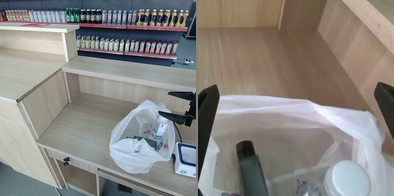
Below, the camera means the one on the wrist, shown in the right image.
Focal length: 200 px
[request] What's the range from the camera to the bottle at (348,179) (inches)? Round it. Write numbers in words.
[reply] Eight inches
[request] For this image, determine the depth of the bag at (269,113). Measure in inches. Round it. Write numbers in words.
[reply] Twelve inches
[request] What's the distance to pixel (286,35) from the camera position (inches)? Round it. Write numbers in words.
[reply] Twenty-five inches
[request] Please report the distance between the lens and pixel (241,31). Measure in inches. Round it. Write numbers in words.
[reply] Twenty-four inches
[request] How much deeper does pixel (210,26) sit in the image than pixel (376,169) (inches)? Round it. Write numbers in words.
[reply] Twelve inches
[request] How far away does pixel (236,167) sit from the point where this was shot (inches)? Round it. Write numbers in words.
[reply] Fourteen inches
